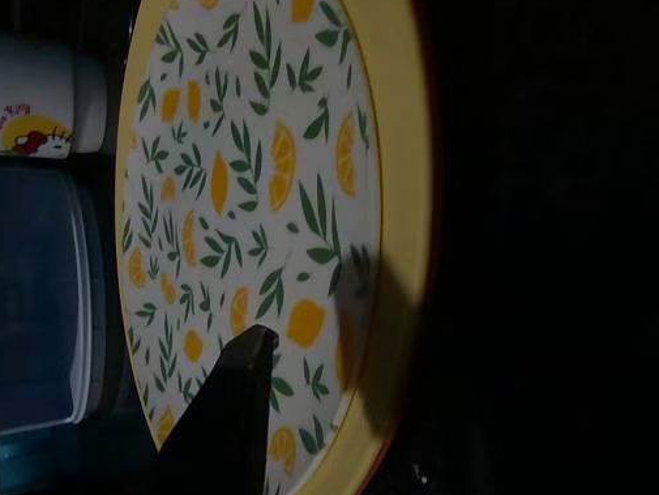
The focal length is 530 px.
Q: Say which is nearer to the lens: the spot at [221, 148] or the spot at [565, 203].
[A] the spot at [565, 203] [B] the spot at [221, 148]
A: A
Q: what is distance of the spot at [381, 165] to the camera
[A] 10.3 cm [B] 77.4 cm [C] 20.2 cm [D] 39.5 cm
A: A
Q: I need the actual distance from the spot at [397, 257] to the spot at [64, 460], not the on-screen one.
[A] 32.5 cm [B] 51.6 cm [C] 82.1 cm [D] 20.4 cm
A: B
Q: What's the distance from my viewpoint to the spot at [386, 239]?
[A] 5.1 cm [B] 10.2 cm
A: B
